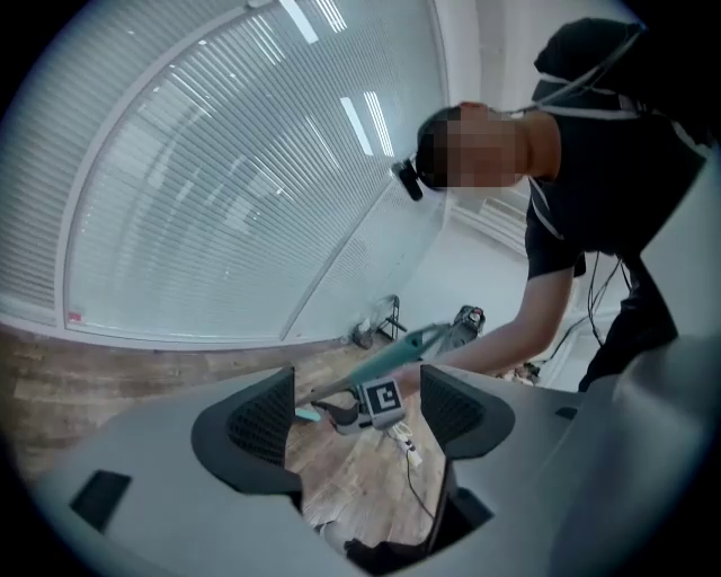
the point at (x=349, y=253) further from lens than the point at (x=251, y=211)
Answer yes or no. yes
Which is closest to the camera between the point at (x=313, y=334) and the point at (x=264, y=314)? I'd say the point at (x=264, y=314).
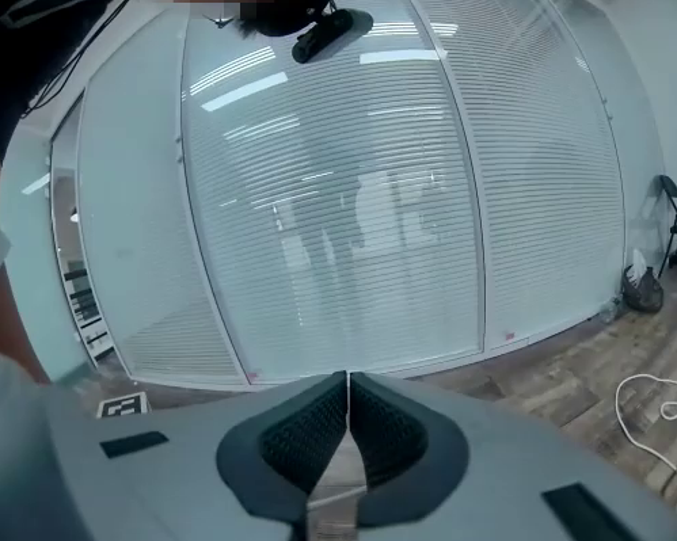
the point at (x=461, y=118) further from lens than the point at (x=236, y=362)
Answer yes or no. no
